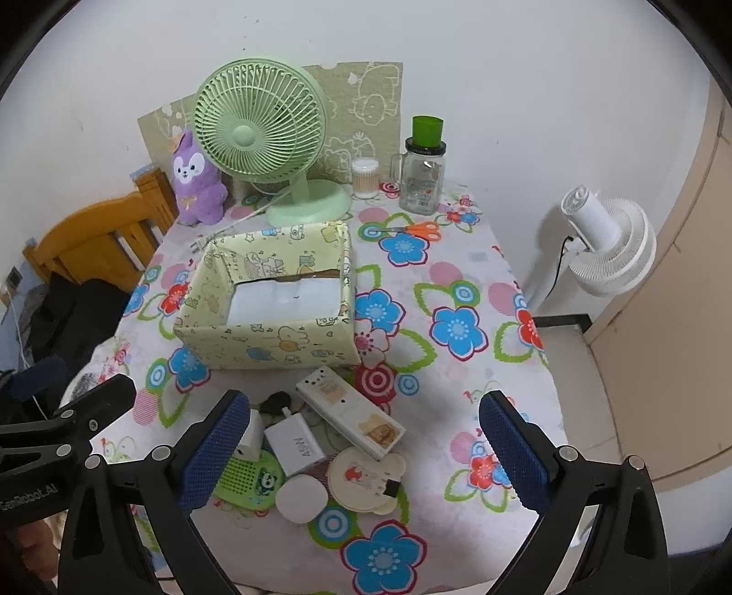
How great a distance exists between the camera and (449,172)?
579mm

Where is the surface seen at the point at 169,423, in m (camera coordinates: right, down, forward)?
(-0.257, 0.146, 0.286)

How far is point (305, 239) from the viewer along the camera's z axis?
352 millimetres

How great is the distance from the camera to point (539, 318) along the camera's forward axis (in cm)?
114.7

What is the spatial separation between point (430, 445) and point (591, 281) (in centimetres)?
58.0

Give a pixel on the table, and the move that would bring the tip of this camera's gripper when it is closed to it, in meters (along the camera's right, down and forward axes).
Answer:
(526,321), offset (0.237, -0.025, 0.234)

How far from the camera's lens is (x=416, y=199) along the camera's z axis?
48.1 cm

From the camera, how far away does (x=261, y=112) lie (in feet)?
0.896

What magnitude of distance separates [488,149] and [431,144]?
0.235 meters

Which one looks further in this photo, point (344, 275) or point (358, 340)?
point (358, 340)

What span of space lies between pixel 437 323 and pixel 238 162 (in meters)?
0.369

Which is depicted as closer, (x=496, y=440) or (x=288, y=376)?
(x=496, y=440)

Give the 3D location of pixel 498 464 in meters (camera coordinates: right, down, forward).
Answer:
(0.149, 0.167, 0.254)

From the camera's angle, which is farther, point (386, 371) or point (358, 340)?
point (358, 340)

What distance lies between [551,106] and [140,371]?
0.965 metres

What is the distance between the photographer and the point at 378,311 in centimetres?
38.1

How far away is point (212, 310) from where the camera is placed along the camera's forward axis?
0.328m

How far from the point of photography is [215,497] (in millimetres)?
236
